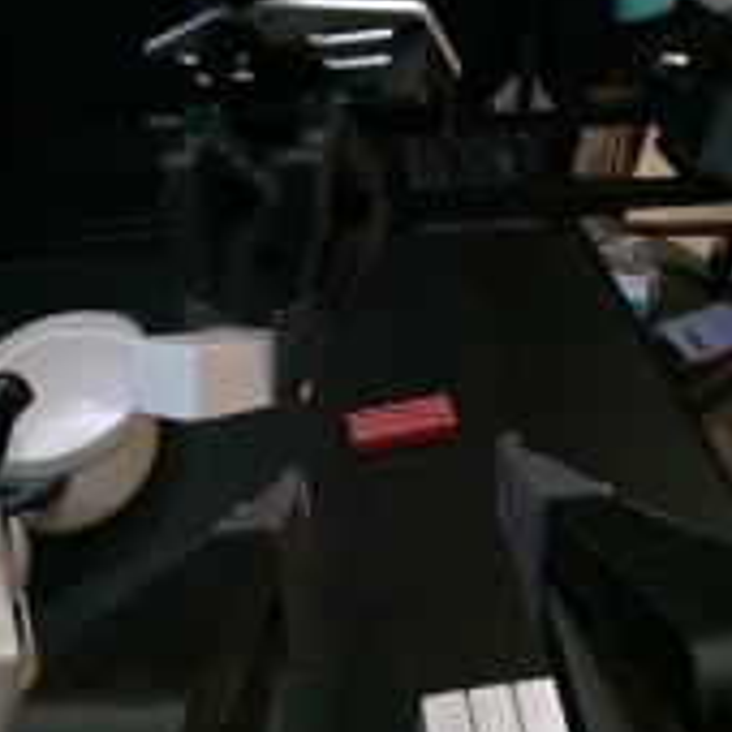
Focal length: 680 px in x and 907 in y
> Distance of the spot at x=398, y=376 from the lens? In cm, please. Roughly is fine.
About 58 cm.
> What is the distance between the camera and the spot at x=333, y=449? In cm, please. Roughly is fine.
About 53 cm.
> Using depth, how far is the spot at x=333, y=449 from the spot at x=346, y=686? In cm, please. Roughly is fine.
About 16 cm.
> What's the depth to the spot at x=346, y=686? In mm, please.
About 399 mm.
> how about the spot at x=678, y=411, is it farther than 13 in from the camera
Yes.
